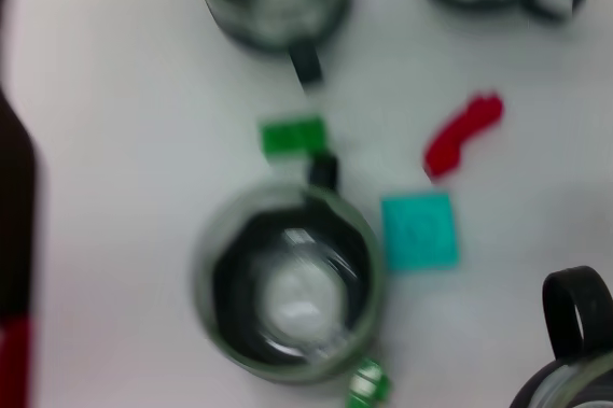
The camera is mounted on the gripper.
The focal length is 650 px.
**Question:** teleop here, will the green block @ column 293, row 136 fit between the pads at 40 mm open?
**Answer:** yes

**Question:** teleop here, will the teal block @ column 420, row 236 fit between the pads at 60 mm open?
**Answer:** yes

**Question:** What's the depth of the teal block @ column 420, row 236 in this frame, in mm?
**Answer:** 295 mm

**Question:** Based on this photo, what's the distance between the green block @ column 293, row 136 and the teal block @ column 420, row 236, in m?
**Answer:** 0.078 m

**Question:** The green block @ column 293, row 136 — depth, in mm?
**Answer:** 316 mm

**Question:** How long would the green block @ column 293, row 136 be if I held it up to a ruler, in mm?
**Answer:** 32 mm

